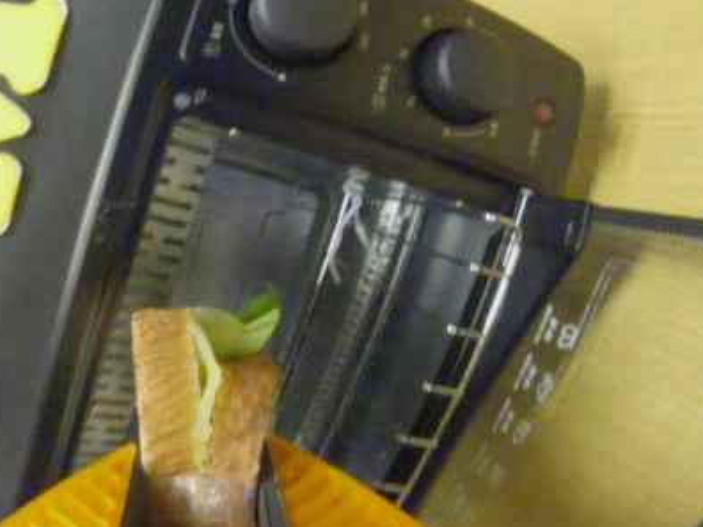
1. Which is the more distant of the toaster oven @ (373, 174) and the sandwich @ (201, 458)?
The toaster oven is deeper.
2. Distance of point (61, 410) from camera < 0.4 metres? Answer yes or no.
Yes.
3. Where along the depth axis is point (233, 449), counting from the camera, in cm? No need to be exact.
Roughly 12 centimetres from the viewpoint.
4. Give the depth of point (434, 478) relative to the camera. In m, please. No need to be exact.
0.25 metres from the camera.
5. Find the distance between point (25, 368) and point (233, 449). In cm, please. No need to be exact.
I get 70 centimetres.
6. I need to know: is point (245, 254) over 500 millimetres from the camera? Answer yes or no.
No.
